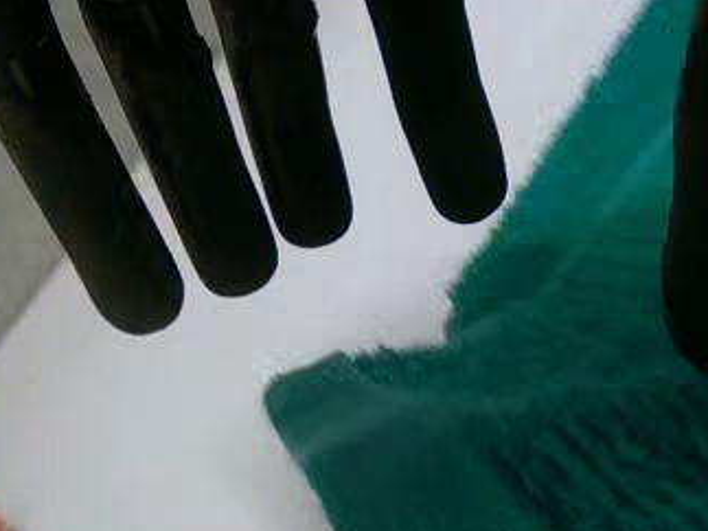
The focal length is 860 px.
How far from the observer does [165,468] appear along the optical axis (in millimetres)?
290

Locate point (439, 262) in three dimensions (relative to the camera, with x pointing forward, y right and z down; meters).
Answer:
(0.256, 0.026, -0.001)

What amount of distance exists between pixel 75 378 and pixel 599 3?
0.28 meters

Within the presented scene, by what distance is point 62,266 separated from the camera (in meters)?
0.58

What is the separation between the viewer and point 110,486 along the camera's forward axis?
309mm

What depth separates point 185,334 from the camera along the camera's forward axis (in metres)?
0.35

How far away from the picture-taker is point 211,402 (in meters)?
0.30

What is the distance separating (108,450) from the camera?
33.0 cm

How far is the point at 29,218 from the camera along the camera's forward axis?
0.57 metres

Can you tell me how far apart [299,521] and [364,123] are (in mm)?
186

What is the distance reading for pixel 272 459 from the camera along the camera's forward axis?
0.817ft

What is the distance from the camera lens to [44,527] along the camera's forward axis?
0.33 metres

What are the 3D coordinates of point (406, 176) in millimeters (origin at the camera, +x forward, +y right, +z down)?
(305, 19, -30)

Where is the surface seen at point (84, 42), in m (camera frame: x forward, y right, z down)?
(0.585, -0.175, -0.143)
